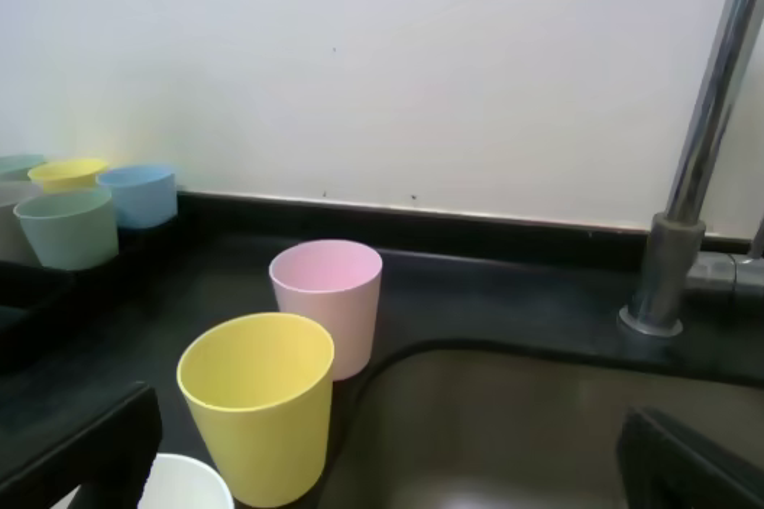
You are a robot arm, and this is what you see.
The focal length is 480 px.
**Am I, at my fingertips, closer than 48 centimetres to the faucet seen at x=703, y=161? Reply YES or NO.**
YES

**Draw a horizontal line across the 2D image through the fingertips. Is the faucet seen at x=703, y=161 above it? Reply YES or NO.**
YES

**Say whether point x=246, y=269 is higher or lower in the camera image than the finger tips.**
higher

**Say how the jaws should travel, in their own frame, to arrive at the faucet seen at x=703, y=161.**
22.2 centimetres right, 2.6 centimetres down, 26.5 centimetres forward

